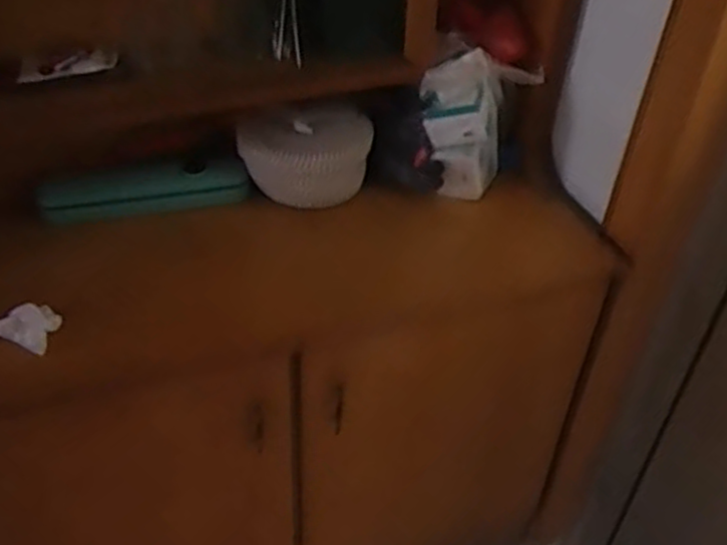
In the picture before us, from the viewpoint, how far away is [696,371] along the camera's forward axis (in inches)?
43.90

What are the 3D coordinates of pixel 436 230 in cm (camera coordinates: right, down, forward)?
(10.6, -6.0, 108.4)

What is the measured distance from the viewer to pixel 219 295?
0.880 m

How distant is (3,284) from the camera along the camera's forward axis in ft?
3.242

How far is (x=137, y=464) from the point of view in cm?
96.4

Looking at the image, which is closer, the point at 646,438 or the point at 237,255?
the point at 237,255

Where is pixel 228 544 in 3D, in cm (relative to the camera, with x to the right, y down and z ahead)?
(-20.7, 41.5, 112.4)

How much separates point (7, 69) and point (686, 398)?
1.086 metres

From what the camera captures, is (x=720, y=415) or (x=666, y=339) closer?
(x=720, y=415)

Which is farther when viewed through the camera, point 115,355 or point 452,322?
point 452,322

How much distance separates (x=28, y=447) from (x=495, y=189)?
0.751m

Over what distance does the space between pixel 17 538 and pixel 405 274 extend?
61.6 centimetres

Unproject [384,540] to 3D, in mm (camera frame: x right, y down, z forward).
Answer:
(36, 470, 1304)

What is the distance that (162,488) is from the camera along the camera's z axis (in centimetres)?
100.4

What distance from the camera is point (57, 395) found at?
2.859 feet

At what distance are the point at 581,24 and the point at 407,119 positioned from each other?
283 millimetres

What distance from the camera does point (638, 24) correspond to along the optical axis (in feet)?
3.503

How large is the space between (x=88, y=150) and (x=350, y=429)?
550 millimetres

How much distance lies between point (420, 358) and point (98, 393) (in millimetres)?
425

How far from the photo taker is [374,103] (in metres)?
1.065

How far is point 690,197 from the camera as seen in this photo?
1042 mm

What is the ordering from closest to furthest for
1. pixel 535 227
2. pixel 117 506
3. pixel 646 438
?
pixel 117 506
pixel 535 227
pixel 646 438

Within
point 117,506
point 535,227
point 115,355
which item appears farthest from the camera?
point 535,227
